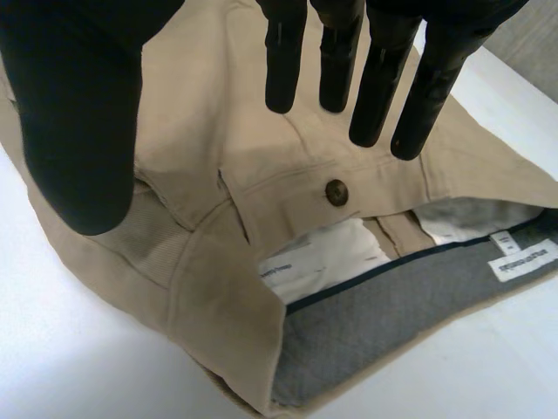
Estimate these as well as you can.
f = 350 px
Teleop here, how wide is the button at (337, 193) so I can set the jaws? Give it in cm.
1.7 cm.
